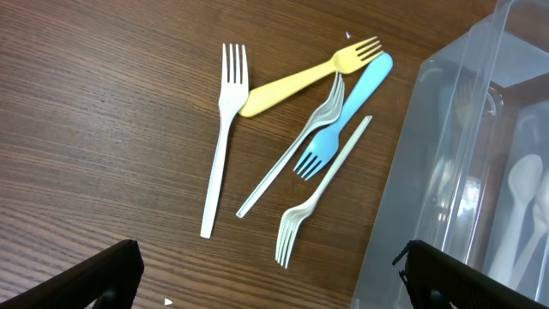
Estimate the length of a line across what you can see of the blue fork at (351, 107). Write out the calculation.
Physical span ≈ 15.6 cm
Edges: (302, 177), (389, 54)
Apparent span = √((389 − 302)² + (177 − 54)²) = 151 px
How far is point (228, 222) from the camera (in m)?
0.247
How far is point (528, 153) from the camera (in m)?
0.317
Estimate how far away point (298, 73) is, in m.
0.273
